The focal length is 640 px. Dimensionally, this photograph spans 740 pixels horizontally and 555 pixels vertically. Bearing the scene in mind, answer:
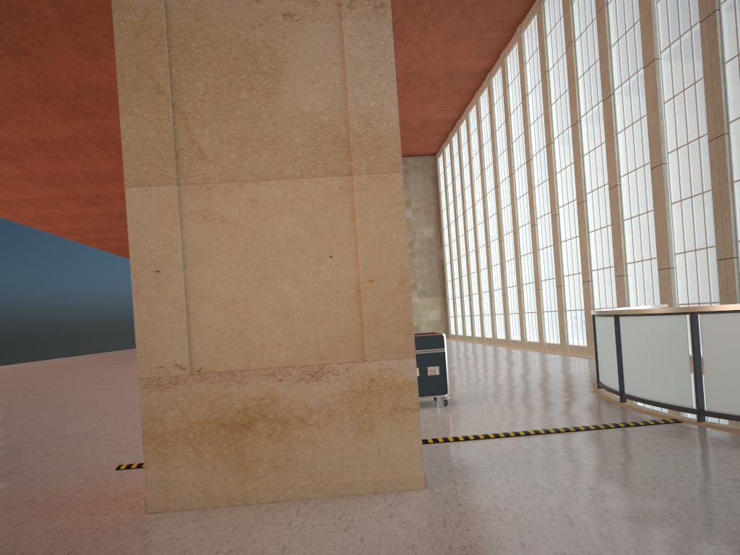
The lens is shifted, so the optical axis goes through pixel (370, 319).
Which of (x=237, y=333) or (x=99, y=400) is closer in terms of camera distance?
(x=237, y=333)

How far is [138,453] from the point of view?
10.5 m

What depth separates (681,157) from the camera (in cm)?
2049

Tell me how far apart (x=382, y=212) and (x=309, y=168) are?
3.07ft

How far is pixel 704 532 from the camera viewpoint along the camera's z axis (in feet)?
16.9

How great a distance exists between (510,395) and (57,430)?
9.99 metres

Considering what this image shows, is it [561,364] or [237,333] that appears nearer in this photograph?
[237,333]

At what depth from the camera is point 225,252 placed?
700cm

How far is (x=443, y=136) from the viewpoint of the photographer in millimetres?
55437

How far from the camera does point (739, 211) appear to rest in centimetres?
1786

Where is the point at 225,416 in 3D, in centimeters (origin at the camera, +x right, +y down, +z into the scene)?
(-157, 106, 695)

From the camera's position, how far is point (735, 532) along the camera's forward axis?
511 centimetres

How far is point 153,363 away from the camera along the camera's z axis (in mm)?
6909

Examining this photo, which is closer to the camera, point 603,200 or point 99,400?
point 99,400

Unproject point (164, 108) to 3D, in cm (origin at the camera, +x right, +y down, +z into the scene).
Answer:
(-223, -229, 693)

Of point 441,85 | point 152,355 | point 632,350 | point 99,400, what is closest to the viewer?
point 152,355

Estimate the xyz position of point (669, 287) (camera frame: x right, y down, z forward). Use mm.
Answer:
(10071, -1082, 21500)

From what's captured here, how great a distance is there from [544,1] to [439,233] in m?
31.4

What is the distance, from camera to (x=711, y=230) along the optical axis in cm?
1921

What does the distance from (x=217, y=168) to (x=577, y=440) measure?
19.9ft

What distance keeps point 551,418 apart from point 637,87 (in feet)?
55.5

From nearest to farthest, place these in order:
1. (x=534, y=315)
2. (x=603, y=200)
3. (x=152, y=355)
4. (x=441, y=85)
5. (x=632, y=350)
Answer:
(x=152, y=355) < (x=632, y=350) < (x=603, y=200) < (x=534, y=315) < (x=441, y=85)

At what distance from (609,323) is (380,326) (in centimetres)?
714
